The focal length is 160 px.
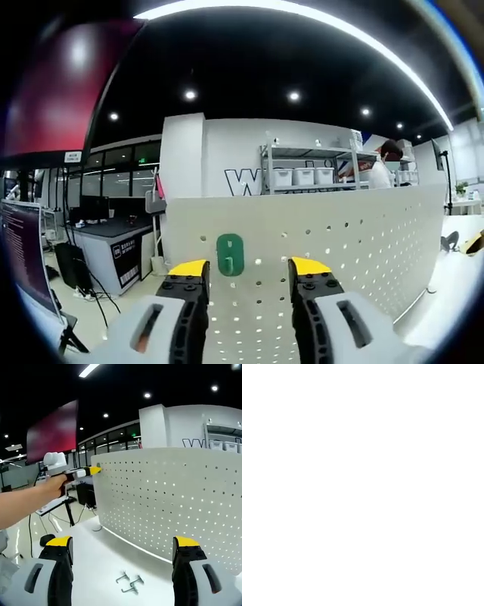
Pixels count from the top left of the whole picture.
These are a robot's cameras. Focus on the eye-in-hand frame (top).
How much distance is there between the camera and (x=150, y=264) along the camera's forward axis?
1.893m

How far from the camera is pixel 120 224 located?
5.530 feet

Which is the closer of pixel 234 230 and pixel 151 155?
pixel 234 230

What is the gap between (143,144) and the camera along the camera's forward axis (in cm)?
299.1

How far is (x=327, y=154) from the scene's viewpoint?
2515mm

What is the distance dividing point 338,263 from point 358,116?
4.048 meters

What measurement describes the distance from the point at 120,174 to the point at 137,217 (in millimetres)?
1703

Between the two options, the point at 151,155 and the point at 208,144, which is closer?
the point at 208,144

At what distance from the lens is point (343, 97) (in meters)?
2.340

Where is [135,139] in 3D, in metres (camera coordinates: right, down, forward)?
(-2.576, -1.082, 2.990)

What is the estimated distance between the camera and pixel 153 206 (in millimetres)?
2082

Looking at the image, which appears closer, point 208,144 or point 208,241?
point 208,241

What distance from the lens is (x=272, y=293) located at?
0.141 m

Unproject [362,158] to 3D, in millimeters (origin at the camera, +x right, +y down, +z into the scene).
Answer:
(2322, -542, 2529)

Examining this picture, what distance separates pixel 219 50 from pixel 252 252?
7.703ft

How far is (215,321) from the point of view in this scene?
133mm

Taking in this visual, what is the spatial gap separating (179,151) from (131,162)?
1666mm
